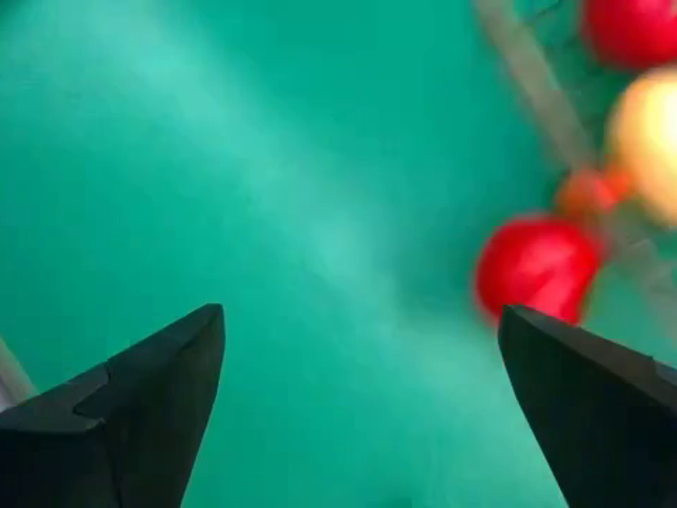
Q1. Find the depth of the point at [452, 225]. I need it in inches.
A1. 11.8 inches

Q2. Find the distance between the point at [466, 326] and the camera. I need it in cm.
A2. 29.6 centimeters

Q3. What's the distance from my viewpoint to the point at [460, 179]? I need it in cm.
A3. 29.8 centimeters

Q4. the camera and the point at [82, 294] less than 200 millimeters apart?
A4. no

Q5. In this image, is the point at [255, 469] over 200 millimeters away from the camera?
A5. yes

